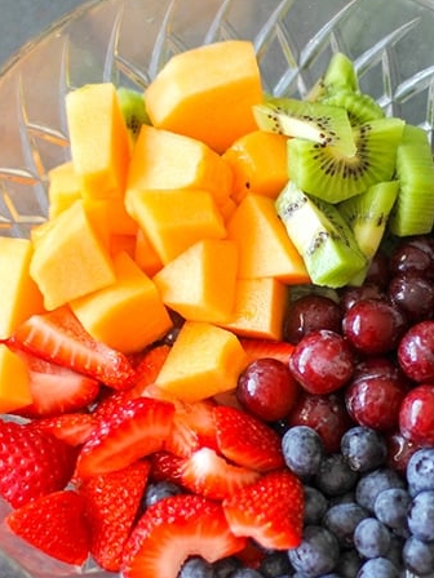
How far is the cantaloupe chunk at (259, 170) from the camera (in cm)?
26.7
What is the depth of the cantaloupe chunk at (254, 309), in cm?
26.2
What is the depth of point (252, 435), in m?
0.25
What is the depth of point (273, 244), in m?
0.26
